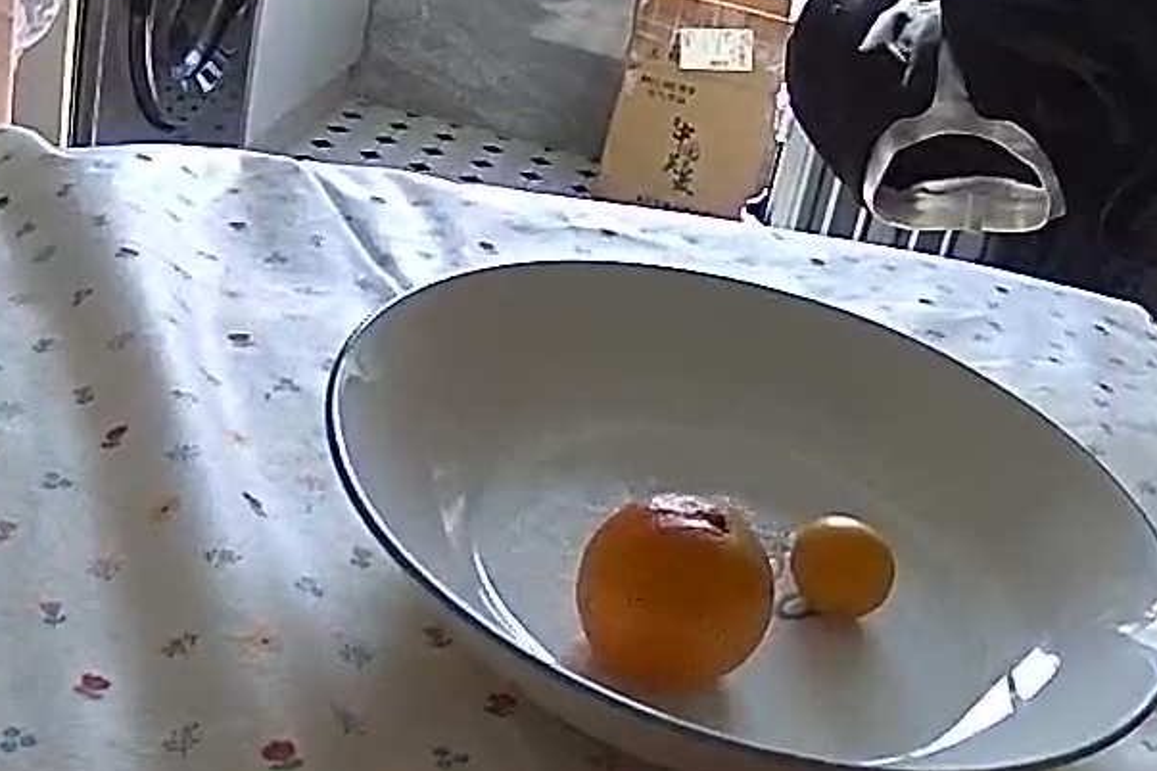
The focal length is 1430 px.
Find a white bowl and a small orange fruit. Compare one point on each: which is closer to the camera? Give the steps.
White bowl: at (513, 401), depth ≈ 36.4 cm
Small orange fruit: at (672, 591), depth ≈ 28.8 cm
Compare the depths: 28.8 < 36.4
Closer: small orange fruit
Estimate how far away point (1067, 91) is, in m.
1.150
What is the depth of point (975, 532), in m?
0.368
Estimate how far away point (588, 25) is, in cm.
272.4
